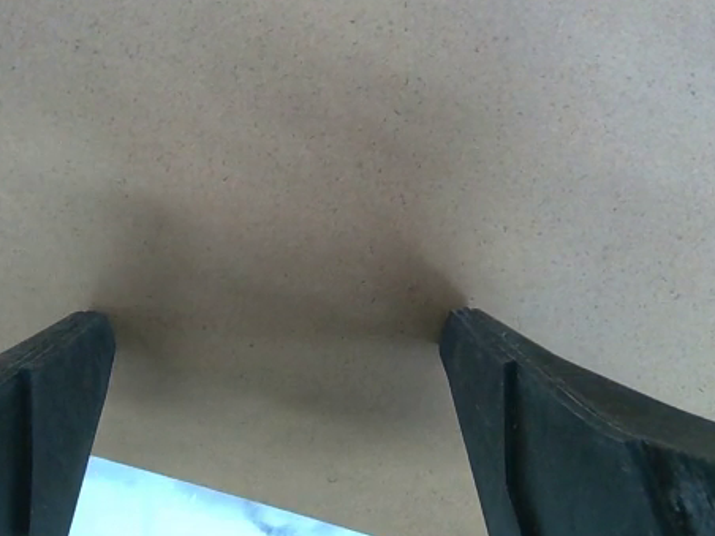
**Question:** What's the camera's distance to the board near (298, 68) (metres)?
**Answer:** 0.125

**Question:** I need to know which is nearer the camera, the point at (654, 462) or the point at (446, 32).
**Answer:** point at (654, 462)

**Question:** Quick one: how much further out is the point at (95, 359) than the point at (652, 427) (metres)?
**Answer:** 0.052

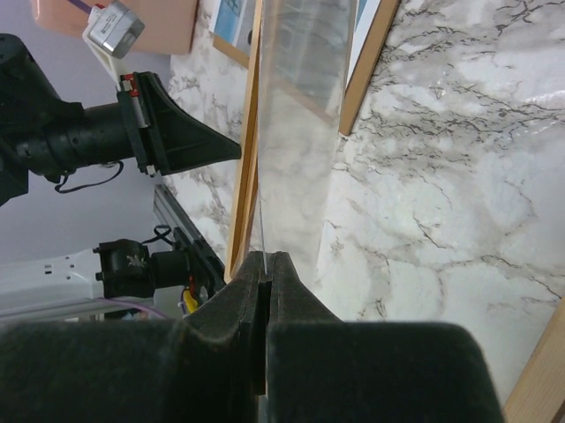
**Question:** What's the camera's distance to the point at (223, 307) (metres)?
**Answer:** 0.085

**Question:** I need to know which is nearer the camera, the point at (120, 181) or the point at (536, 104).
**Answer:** point at (536, 104)

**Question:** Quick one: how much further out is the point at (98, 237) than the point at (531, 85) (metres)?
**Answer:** 0.643

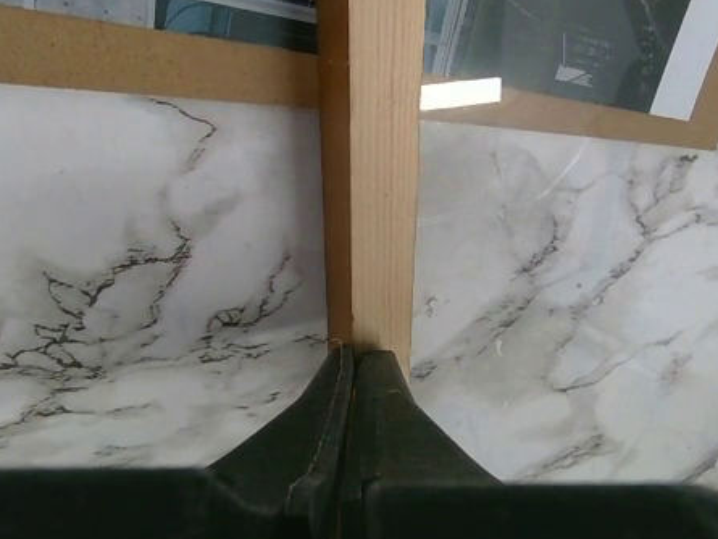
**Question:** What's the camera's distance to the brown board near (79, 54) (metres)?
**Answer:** 0.116

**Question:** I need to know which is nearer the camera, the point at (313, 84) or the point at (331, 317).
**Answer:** point at (313, 84)

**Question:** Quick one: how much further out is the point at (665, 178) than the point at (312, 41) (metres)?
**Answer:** 0.055

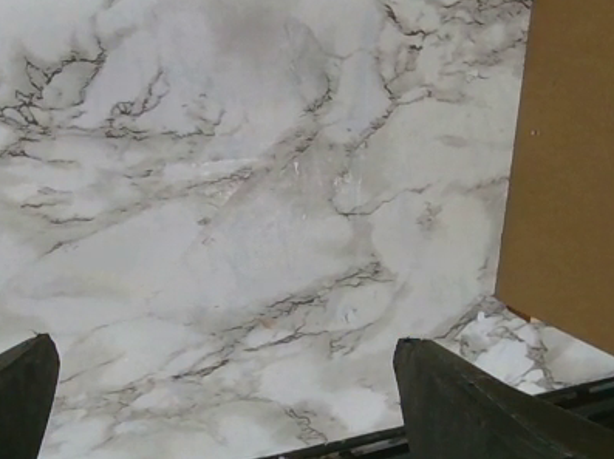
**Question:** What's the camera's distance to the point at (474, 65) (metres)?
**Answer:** 0.317

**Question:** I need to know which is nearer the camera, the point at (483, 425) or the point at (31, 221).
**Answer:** point at (483, 425)

